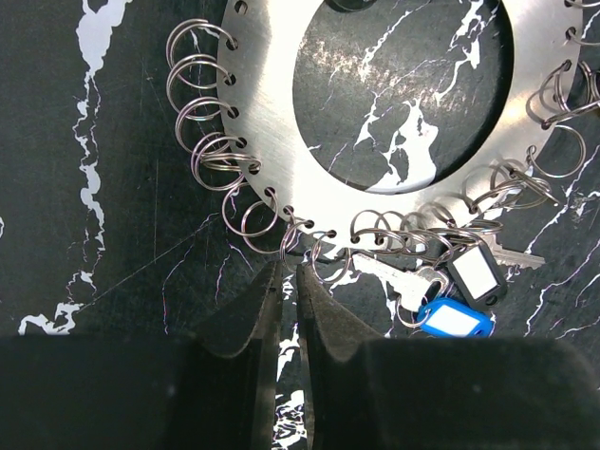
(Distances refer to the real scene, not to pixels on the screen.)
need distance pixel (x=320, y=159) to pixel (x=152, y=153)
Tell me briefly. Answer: About 2.6 inches, straight-line.
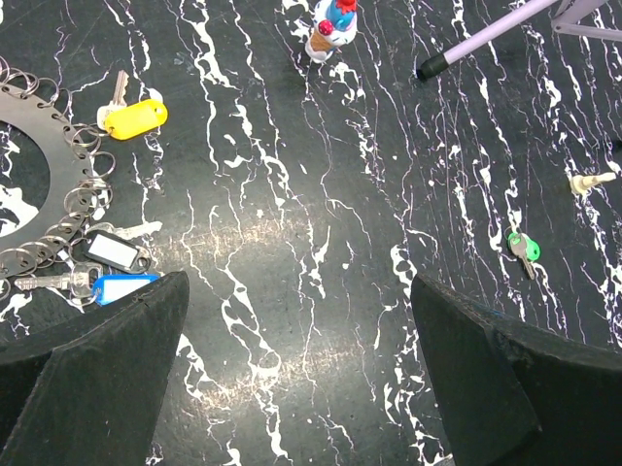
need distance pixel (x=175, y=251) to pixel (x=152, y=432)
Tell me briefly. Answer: About 7.5 inches, straight-line.
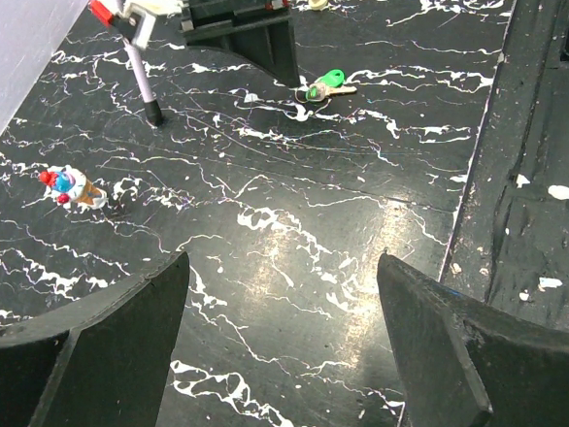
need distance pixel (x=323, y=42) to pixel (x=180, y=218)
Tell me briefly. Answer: About 10.5 inches, straight-line.
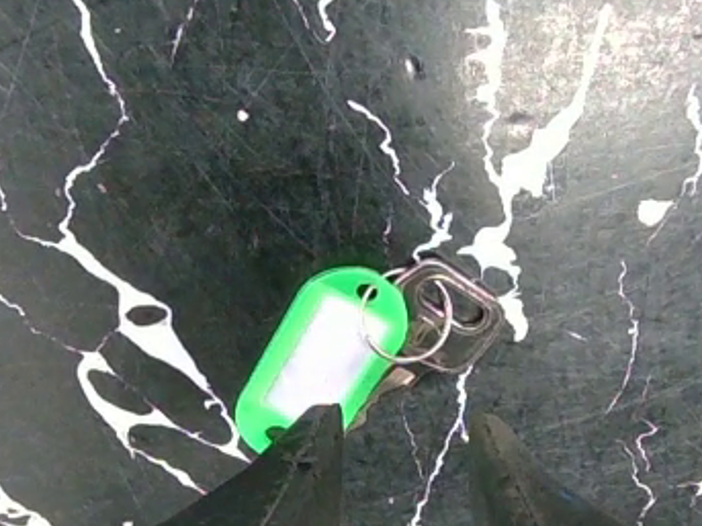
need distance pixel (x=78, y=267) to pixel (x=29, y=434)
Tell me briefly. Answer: About 1.7 inches, straight-line.
